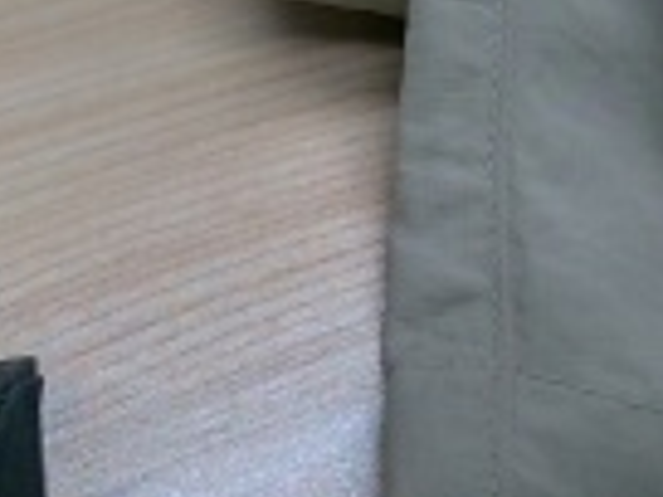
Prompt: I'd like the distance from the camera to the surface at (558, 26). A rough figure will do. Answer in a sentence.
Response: The camera sees the surface at (558, 26) at a depth of 14 centimetres.

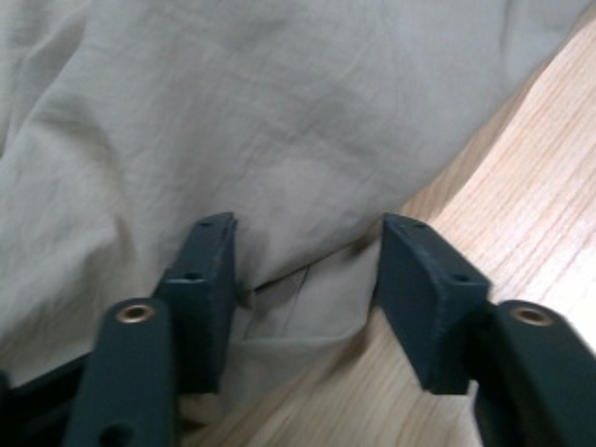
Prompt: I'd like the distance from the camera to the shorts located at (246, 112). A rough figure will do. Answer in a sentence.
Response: The camera sees the shorts located at (246, 112) at a depth of 10 centimetres.

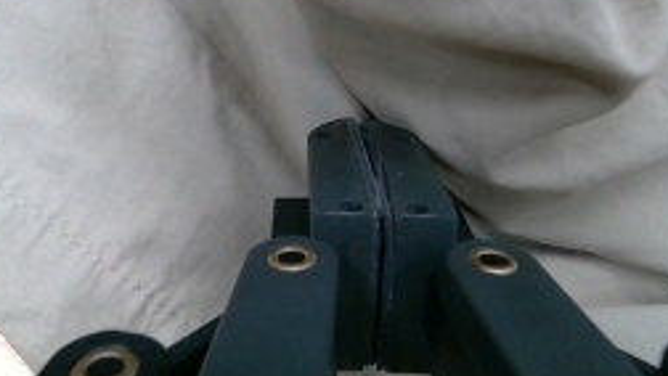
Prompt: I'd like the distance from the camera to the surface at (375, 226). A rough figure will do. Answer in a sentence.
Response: The camera sees the surface at (375, 226) at a depth of 8 centimetres.

